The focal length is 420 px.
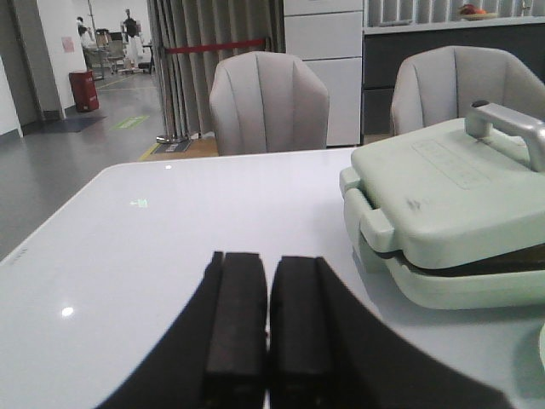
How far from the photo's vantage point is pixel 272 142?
1.756 meters

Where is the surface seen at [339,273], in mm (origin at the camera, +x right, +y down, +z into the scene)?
(72, 96, 458)

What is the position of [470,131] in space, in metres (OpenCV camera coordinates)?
(0.223, -0.061, 0.476)

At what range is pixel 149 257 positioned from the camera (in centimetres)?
52.0

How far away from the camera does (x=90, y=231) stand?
1.967 ft

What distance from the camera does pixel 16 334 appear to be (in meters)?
0.400

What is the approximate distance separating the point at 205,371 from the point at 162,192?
2.254 feet

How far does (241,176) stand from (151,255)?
0.957ft

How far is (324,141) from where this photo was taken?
1.697 m

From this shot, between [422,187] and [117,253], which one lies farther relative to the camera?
[117,253]

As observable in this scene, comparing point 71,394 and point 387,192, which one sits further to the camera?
point 387,192

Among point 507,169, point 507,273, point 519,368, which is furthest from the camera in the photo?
point 507,169

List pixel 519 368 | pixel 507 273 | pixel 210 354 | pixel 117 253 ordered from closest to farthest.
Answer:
pixel 210 354, pixel 519 368, pixel 507 273, pixel 117 253

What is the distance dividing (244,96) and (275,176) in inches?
38.02

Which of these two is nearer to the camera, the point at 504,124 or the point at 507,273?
the point at 507,273

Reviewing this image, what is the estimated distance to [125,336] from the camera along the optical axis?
387 mm

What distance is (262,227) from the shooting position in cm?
58.2

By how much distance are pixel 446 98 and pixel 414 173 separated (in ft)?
3.336

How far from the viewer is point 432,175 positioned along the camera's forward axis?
0.415m

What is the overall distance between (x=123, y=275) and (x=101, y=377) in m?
0.154

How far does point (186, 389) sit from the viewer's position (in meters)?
0.062

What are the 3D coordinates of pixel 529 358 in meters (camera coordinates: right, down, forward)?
(0.200, 0.135, 0.329)

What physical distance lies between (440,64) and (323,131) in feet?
1.668
